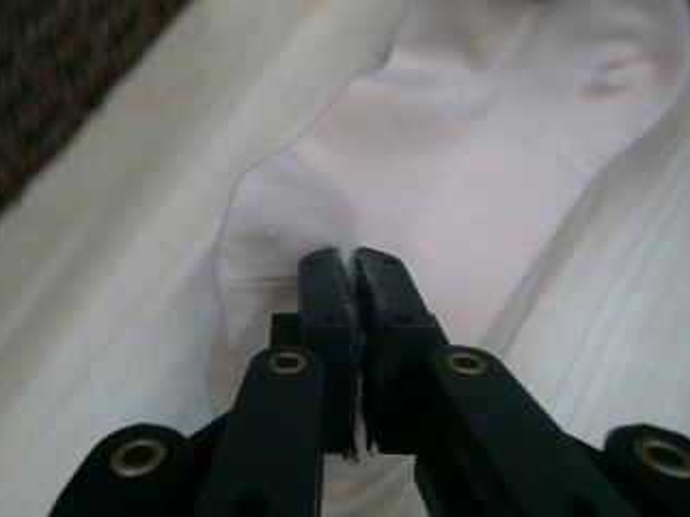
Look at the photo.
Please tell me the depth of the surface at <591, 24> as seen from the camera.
175 millimetres
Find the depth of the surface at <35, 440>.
140 millimetres
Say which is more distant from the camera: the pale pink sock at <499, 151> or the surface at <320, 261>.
the pale pink sock at <499, 151>
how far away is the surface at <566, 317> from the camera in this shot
157 millimetres
